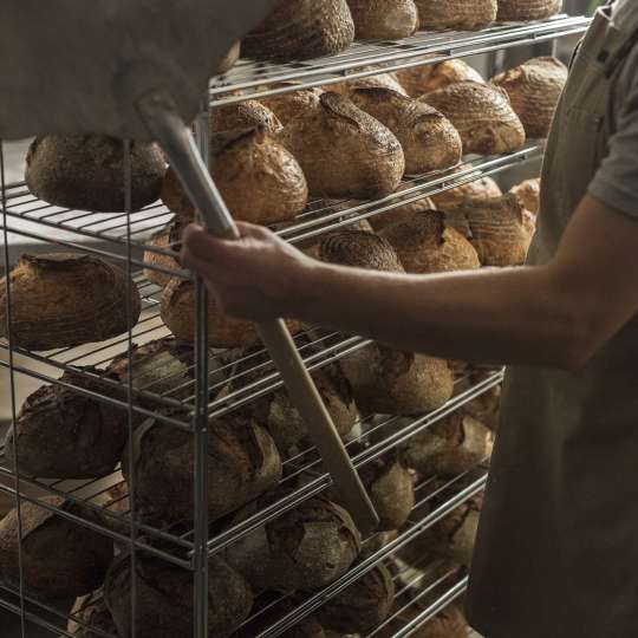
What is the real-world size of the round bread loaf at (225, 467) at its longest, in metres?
0.22
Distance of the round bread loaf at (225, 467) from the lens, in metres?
2.27
